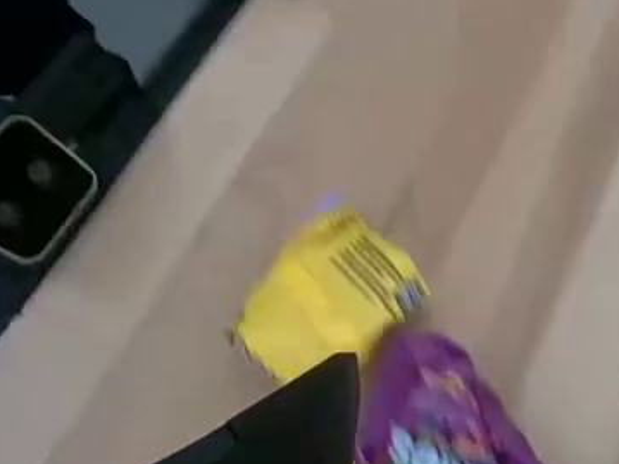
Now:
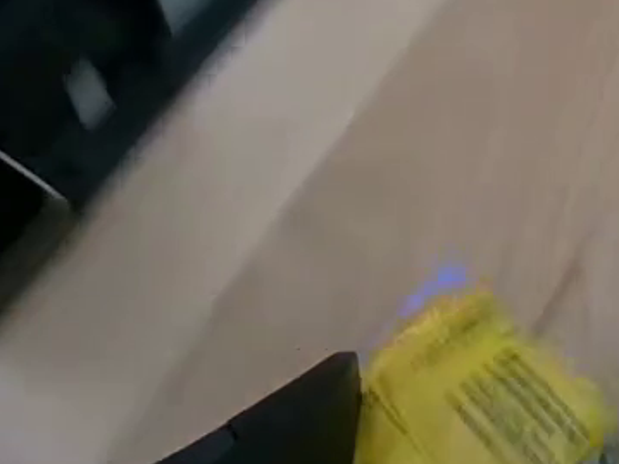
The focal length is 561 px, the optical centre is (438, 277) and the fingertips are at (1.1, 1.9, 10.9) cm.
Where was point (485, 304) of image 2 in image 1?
[351, 214]
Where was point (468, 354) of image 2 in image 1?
[340, 238]
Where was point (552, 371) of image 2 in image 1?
[384, 247]
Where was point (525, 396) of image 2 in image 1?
[369, 256]
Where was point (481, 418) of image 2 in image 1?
[345, 266]
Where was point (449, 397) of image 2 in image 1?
[330, 257]
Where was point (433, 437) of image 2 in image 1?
[321, 273]
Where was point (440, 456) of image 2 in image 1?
[325, 281]
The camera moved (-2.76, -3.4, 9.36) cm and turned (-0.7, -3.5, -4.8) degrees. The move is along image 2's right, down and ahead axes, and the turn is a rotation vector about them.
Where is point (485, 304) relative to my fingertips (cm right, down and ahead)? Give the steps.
Match in image 1: (351, 214)
Lens distortion: small
Corrected for the turn = (351, 214) rotated by (0.7, 3.5, 4.8) degrees = (391, 202)
Parallax in y = 202 − 304 = -102 px
Pixels from centre = 202 − 277 = -75 px
Depth = (focal length × move down − pixels from centre × move ahead) ÷ parallax = (561 × (-3.4) − (-75) × 9.36) ÷ (-102) = (-1907.4 − (-702)) ÷ (-102) = -1205.4 ÷ (-102) = 11.8 cm
Right of the camera = (x − centre x) × depth ÷ focal length = (485 − 438) × 11.8 ÷ 561 = 1.0 cm
Down from the camera = (y − centre y) × depth ÷ focal length = (304 − 277) × 11.8 ÷ 561 = 0.6 cm
Offset = (right, down, depth) − fingertips = (1.0, 0.6, 11.8) − (1.1, 1.9, 10.9) = (-0.1, -1.3, 0.9) cm
Between the fingers? maybe
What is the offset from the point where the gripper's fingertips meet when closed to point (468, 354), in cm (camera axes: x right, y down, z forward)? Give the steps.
Match in image 1: (340, 238)
Lens distortion: small
Corrected for the turn = (340, 238) rotated by (0.7, 3.5, 4.8) degrees = (379, 225)
Parallax in y = 225 − 354 = -129 px
Pixels from centre = 225 − 277 = -52 px
Depth = (focal length × move down − pixels from centre × move ahead) ÷ parallax = (561 × (-3.4) − (-52) × 9.36) ÷ (-129) = (-1907.4 − (-486.72)) ÷ (-129) = -1420.68 ÷ (-129) = 11.0 cm
Right of the camera = (x − centre x) × depth ÷ focal length = (468 − 438) × 11.0 ÷ 561 = 0.6 cm
Down from the camera = (y − centre y) × depth ÷ focal length = (354 − 277) × 11.0 ÷ 561 = 1.5 cm
Offset = (right, down, depth) − fingertips = (0.6, 1.5, 11.0) − (1.1, 1.9, 10.9) = (-0.5, -0.4, 0.1) cm
Between the fingers? yes
